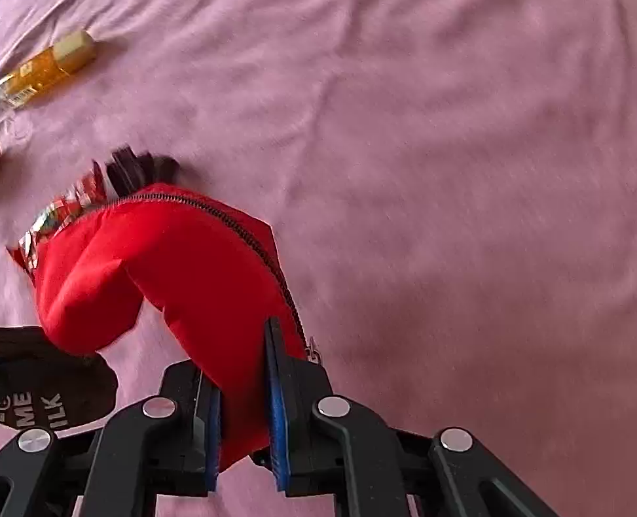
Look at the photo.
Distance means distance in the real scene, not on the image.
Operator: How far is it from the spot at column 325, row 510 over to the spot at column 425, row 136? A rough figure will do.
Robot: Roughly 10in.
Operator: What's the camera depth reading for the spot at column 291, row 174? A rough figure will do.
Robot: Its depth is about 10in.
Operator: please estimate depth for the spot at column 425, row 136
A rough figure will do.
Robot: Looks like 10in.
Operator: camera to the spot at column 325, row 510 distance pls
A rough figure will do.
Robot: Its depth is about 9in.
Operator: Distance of the spot at column 569, row 311 relative to the spot at column 373, row 392? A rough figure will do.
Robot: Best guess: 6in.
Operator: What is the depth value of the spot at column 338, row 256? A rough figure will do.
Robot: Roughly 10in from the viewpoint.
Operator: How far does the spot at column 569, row 311 lie from the point of view of this shot? A rough figure will do.
Robot: It's about 9in away.
